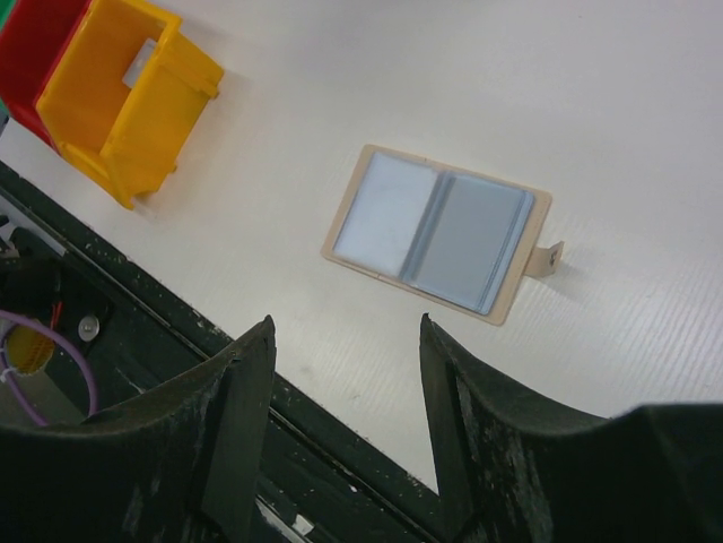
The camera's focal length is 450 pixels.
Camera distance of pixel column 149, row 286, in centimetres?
I'd say 45.3 cm.
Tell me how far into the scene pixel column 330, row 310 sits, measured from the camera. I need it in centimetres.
I'd estimate 37.4 cm.
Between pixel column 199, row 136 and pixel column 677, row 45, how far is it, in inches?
approx 16.4 in
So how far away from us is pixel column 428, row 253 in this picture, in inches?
About 13.6 in from the camera.
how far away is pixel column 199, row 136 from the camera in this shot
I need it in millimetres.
Somewhere near 456 mm.
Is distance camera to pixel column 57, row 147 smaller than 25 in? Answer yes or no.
yes
